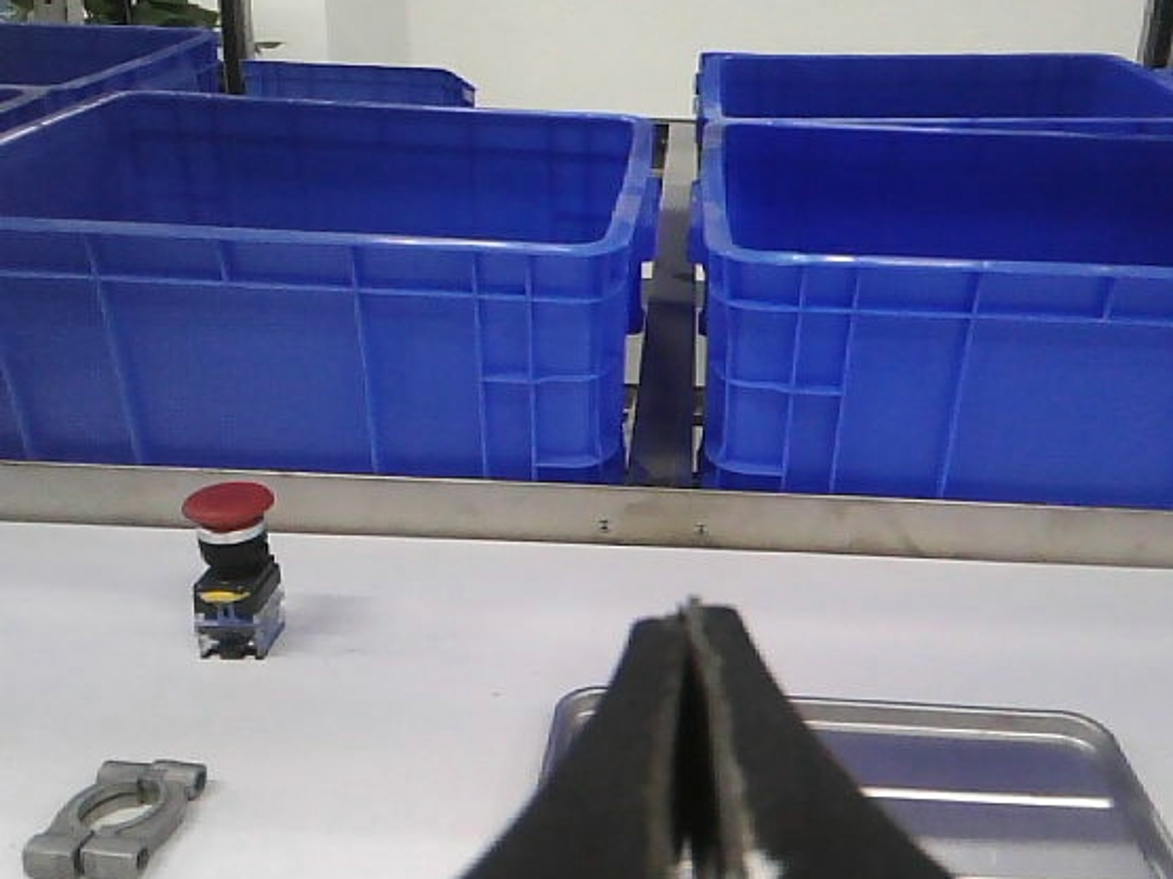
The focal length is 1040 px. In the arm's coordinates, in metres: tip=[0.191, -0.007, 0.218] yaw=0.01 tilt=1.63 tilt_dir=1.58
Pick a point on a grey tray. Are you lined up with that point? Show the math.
Grey tray: at (1024, 799)
Spot straight below the gripper: below the picture
Gap right in the picture: about 0.135 m
Gap up in the picture: about 0.244 m
Picture right, in the arm's axes = (cos(yaw), sin(yaw)) = (cos(0.01), sin(0.01)) = (1.000, 0.010)
Picture up, in the arm's axes = (-sin(yaw), cos(yaw)) = (-0.010, 1.000)
Move = gap right * picture right + gap up * picture up = 0.135 * (1.000, 0.010) + 0.244 * (-0.010, 1.000) = (0.133, 0.245) m
Goal = tip + move = (0.191, -0.007) + (0.133, 0.245) = (0.324, 0.238) m
Length of the move = sqrt(0.133^2 + 0.245^2) = 0.279 m
Lined up (within 0.02 m)? 0.279 >= 0.02, so no
